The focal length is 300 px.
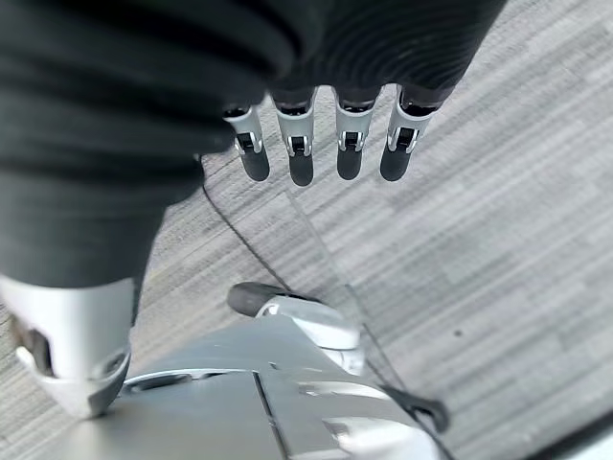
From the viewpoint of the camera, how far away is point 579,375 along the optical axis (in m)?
0.520

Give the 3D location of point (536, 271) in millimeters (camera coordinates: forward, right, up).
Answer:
(527, 426, -47)

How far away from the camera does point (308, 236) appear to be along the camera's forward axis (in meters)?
0.567

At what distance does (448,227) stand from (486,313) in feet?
0.541

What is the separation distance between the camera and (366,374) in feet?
1.829

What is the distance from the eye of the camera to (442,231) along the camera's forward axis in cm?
54.2

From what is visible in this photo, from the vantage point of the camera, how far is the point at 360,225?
557 mm

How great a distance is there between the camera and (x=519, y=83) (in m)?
0.528

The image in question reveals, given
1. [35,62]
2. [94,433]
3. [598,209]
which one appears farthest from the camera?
[598,209]

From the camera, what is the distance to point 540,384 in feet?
1.728

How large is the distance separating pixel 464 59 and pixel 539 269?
0.604 m

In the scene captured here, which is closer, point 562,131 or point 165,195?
point 165,195

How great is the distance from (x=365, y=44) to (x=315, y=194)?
512 millimetres

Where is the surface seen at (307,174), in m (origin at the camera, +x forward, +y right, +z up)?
(0.203, 0.011, 0.047)

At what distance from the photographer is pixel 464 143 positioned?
53.9cm

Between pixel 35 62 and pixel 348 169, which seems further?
pixel 348 169

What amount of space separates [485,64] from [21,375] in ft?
3.579

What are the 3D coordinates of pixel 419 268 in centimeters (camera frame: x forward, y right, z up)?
(54.6, 22.9, -4.4)

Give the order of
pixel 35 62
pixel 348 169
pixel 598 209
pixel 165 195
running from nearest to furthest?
pixel 35 62, pixel 165 195, pixel 348 169, pixel 598 209

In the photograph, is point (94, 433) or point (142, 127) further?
point (94, 433)

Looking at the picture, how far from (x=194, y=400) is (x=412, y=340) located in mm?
505

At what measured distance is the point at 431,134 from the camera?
54.4 centimetres

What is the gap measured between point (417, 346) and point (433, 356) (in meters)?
0.032
